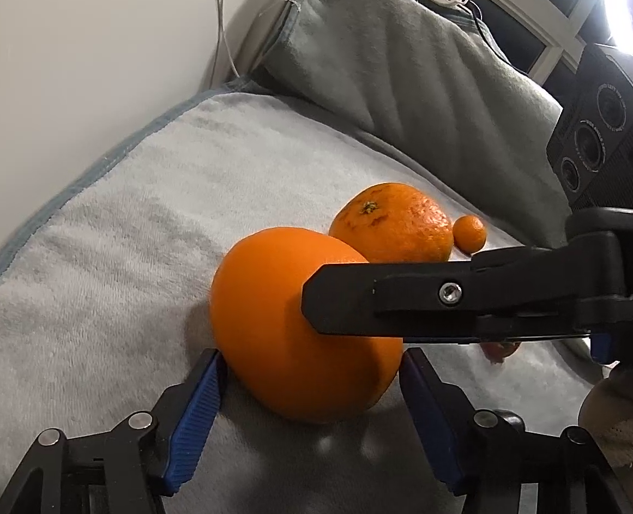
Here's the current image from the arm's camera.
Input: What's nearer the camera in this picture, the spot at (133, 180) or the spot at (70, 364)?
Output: spot at (70, 364)
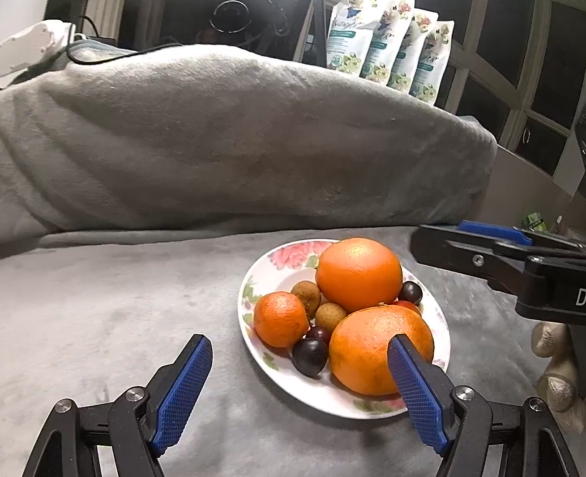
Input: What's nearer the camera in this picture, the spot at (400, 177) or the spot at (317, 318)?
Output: spot at (317, 318)
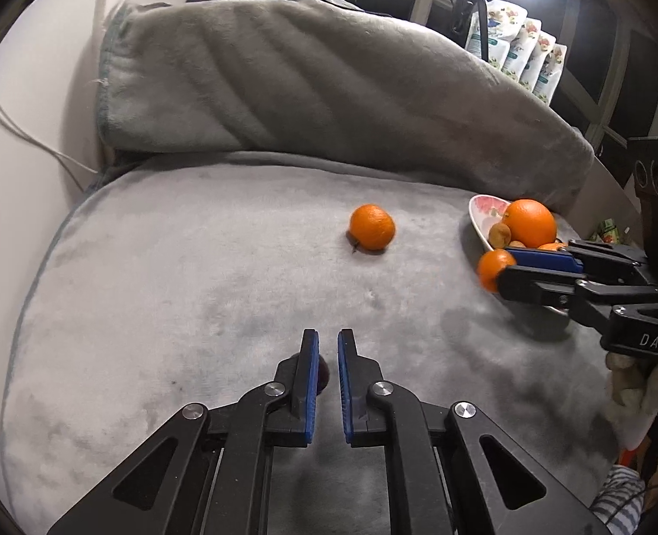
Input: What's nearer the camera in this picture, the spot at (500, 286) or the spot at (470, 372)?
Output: spot at (500, 286)
